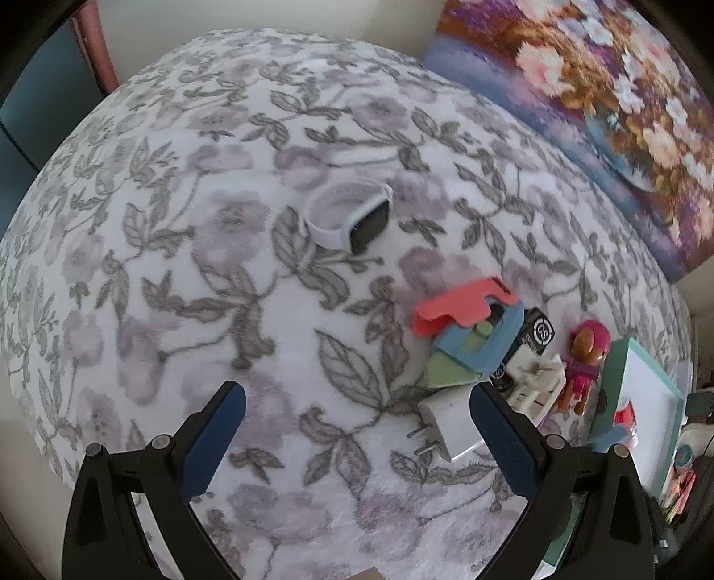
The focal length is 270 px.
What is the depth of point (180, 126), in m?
0.202
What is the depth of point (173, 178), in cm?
18.3
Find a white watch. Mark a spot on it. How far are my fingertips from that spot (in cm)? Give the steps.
Where the fingertips would meet: pixel (355, 377), depth ≈ 13.1 cm
White watch: pixel (353, 224), depth ≈ 15.5 cm
Forward = object depth - fingertip depth = 15.5 - 13.1 = 2.4 cm
Right of the fingertips ≈ -0.1 cm
Down from the fingertips ≈ -8.3 cm
Straight-line distance = √(forward² + right² + down²) = √(2.4² + (-0.1)² + (-8.3)²) = 8.6 cm
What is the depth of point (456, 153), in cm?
22.1
